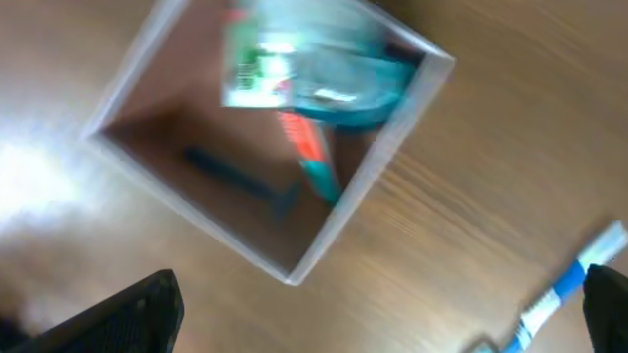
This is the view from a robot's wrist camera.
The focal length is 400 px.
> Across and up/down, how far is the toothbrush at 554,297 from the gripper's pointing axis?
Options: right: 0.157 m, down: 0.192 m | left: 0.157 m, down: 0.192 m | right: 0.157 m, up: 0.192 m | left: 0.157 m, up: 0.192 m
right: 0.157 m, down: 0.192 m
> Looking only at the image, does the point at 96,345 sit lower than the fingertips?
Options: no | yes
yes
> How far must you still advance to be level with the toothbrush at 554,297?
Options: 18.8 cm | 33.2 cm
18.8 cm
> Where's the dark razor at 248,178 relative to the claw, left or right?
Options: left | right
left
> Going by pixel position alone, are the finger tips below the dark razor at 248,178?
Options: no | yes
yes
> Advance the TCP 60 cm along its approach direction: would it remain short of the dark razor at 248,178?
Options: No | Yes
No
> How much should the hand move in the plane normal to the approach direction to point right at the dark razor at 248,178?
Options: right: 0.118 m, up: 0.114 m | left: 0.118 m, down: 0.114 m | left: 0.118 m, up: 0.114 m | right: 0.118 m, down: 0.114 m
left: 0.118 m, down: 0.114 m
